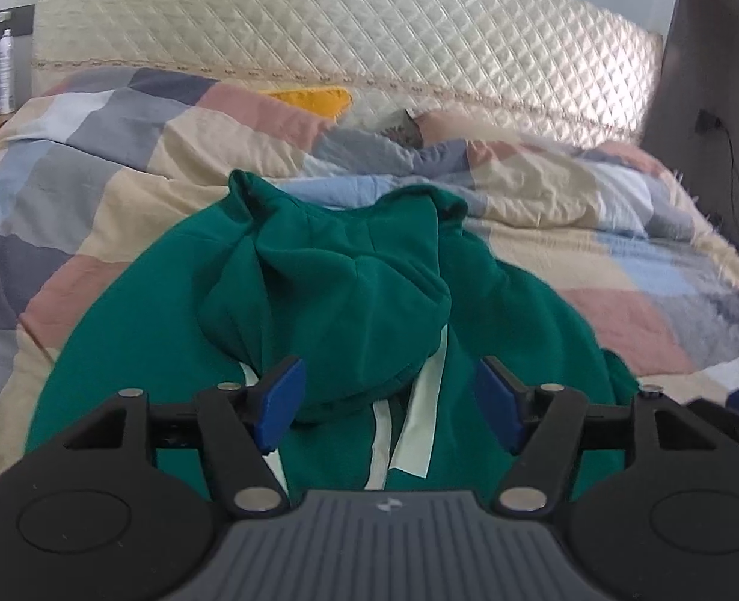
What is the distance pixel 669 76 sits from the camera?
1141mm

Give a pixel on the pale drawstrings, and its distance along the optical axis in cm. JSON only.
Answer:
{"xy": [420, 413], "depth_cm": 35.0}

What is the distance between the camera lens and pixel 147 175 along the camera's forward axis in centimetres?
60.0

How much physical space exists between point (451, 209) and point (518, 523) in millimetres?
520

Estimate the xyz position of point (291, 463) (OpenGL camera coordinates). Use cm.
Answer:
(-5.6, -11.7, -30.3)

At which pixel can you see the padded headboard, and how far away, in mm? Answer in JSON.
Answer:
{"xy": [333, 40], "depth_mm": 925}

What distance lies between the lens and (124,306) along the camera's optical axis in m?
0.353

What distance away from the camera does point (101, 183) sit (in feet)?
1.776

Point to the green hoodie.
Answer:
(333,305)

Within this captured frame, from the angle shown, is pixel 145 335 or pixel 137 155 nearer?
pixel 145 335

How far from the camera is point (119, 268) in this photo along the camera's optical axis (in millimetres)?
480

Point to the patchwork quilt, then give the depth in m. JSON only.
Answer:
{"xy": [604, 221], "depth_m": 0.763}

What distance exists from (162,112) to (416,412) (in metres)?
0.665

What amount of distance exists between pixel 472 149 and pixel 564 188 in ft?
0.628

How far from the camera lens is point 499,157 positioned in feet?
2.669

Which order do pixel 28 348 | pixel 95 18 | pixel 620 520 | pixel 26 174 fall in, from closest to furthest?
pixel 620 520 < pixel 28 348 < pixel 26 174 < pixel 95 18

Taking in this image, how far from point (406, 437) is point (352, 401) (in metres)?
0.049

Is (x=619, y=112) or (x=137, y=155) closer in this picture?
(x=137, y=155)

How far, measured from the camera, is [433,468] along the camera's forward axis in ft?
1.043

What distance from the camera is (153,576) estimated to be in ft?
0.147

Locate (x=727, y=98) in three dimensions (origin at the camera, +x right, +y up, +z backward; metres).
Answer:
(1.345, 0.729, -1.160)
